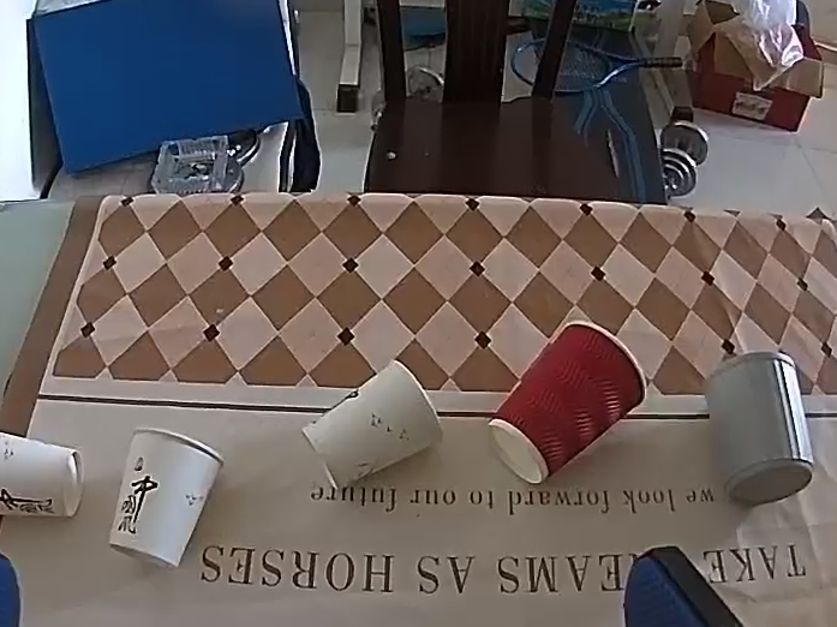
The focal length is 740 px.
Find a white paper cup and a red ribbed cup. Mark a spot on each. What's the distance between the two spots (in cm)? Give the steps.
White paper cup: pixel (168, 478), depth ≈ 52.9 cm
Red ribbed cup: pixel (583, 381), depth ≈ 54.3 cm
Gap across the image ≈ 32.1 cm
Depth gap = 54.3 − 52.9 = 1.4 cm
Total distance = √(gap across the image² + depth gap²) = √(32.1² + 1.4²) = 32.1 cm
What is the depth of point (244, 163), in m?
1.299
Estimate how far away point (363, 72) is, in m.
2.226
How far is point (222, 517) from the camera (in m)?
0.576
